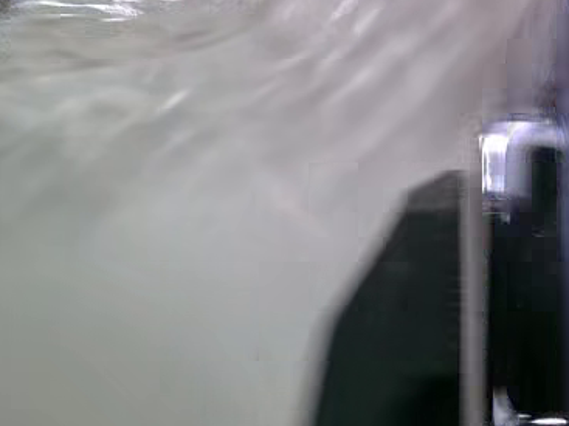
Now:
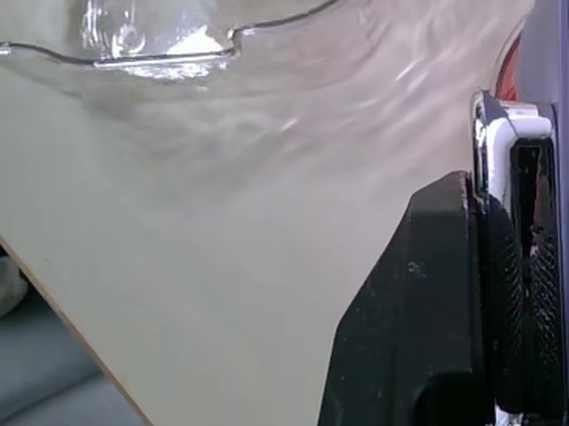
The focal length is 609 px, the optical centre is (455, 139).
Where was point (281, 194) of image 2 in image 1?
[174, 210]
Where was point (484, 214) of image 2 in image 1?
on the gripper
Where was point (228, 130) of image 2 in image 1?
[75, 119]
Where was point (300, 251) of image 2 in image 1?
[214, 293]
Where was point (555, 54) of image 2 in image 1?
moved
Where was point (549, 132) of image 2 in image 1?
moved
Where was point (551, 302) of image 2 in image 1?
on the gripper
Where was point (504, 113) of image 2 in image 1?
moved
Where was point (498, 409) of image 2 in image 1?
on the gripper
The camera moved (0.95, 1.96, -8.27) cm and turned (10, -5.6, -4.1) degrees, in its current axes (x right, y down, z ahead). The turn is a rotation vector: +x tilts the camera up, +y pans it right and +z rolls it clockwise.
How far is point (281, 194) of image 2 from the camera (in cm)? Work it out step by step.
Same point in image 1: (174, 210)
Lens distortion: small
Corrected for the turn = (174, 210) rotated by (-10, 5.6, 4.1) degrees = (227, 298)
Shift in y = 298 − 194 = 104 px
Pixels from centre = 298 − 139 = 159 px
Depth = (focal length × move down − pixels from centre × move ahead) ÷ shift = (609 × 1.96 − 159 × (-8.27)) ÷ 104 = (1193.64 − (-1314.93)) ÷ 104 = 2508.57 ÷ 104 = 24.1 cm
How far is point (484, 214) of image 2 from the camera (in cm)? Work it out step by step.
Same point in image 1: it moves with the camera, so can't triangulate
Estimated depth ≈ 8.0 cm
